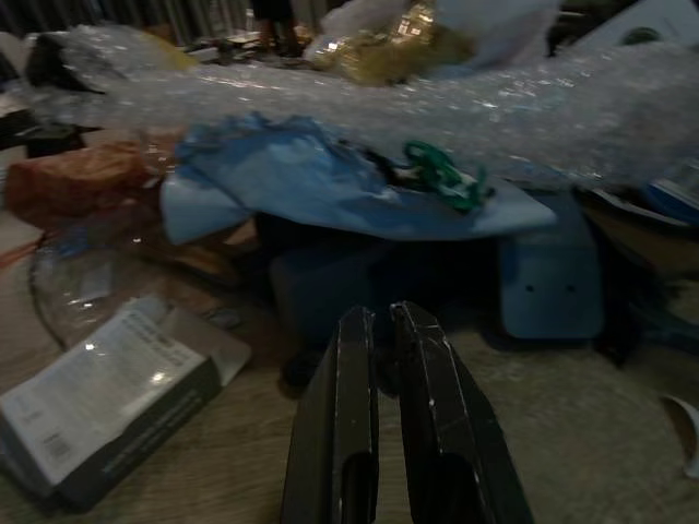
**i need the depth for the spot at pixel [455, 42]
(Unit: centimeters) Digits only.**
24.3

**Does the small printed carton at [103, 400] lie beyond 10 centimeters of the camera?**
yes

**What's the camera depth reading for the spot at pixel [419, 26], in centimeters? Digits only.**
24.7

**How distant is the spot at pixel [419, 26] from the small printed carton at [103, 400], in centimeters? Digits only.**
25.2

